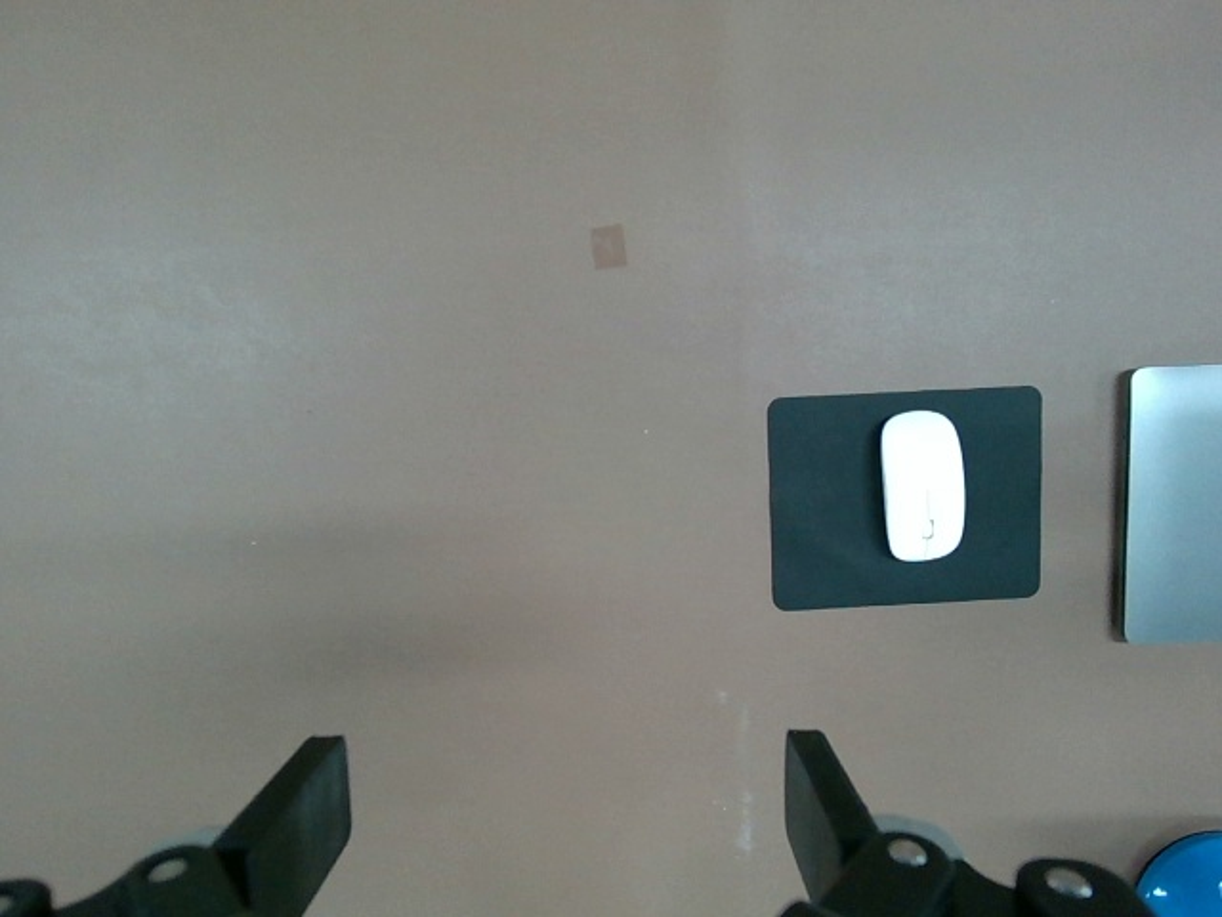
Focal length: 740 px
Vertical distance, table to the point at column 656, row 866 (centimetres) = 0
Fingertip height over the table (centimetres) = 39
